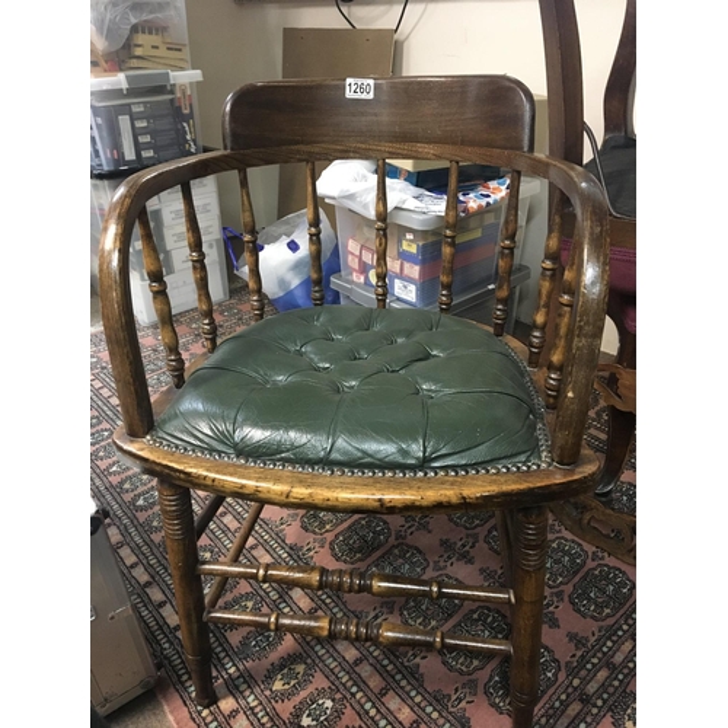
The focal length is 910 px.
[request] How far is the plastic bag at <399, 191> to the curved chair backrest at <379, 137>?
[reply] 47.0 centimeters.
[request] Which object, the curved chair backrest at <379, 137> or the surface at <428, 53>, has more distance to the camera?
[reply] The surface at <428, 53>.
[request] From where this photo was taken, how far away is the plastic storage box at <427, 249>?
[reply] 164.4 centimeters.
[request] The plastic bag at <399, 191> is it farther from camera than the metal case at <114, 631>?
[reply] Yes.
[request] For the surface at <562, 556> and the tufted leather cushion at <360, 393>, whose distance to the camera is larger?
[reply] The surface at <562, 556>.
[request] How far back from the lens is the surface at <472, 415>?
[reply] 89.9 centimeters.
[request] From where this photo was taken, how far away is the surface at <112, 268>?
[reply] 88.0 centimeters.
